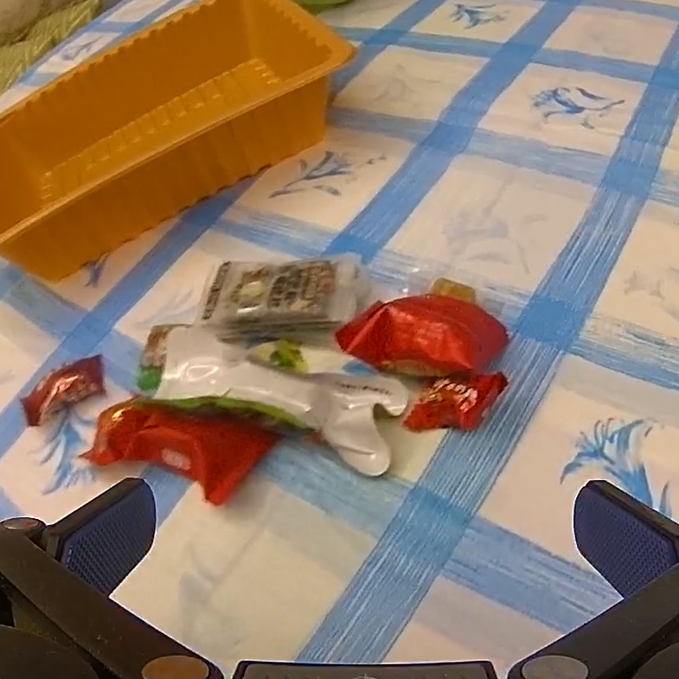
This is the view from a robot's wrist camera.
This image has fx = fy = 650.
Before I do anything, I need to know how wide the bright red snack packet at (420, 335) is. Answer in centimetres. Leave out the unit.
3.3
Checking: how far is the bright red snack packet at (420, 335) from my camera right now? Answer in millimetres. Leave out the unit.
259
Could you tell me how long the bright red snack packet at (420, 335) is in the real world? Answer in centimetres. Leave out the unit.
7.3
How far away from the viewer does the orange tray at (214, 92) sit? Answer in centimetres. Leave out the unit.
50.2
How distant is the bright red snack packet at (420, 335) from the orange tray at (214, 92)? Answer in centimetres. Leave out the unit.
34.6
